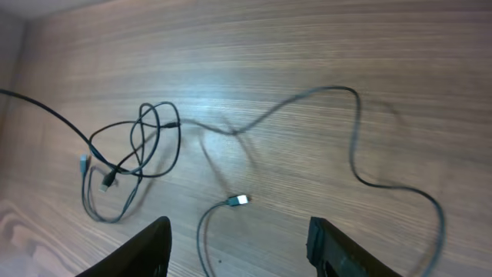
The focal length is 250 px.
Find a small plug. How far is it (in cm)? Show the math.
Pixel: (110, 177)
Opposite edges: (102, 191), (113, 169)
Size in pixels = √((113 - 102)² + (191 - 169)²) = 25 px
Actual size ≈ 5.3 cm
Distance from the camera = focal length · actual size / size in pixels = 250 · 5.3 / 25 = 53.0 cm
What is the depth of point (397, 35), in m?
0.305
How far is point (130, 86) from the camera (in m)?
0.521
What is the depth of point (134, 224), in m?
0.464
